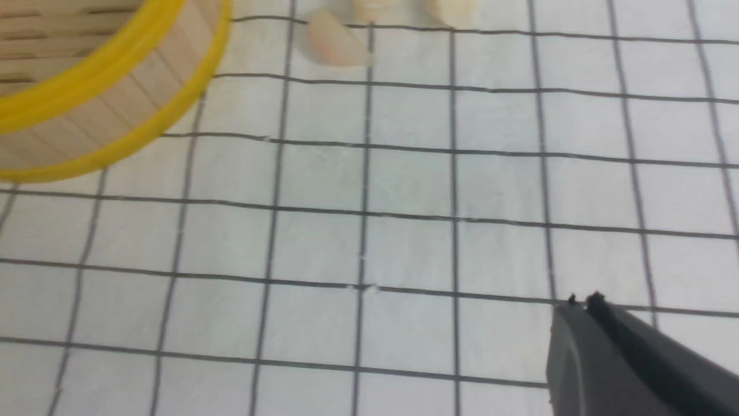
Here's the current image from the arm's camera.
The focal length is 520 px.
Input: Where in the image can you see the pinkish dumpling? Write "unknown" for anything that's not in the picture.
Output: (335, 44)
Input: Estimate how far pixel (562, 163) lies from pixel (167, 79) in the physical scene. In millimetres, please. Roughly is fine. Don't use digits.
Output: two hundred sixteen millimetres
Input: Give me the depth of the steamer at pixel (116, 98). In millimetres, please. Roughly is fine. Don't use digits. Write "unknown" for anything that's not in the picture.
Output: two hundred fifty-eight millimetres
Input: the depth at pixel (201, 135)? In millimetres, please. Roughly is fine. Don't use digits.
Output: two hundred ninety-eight millimetres
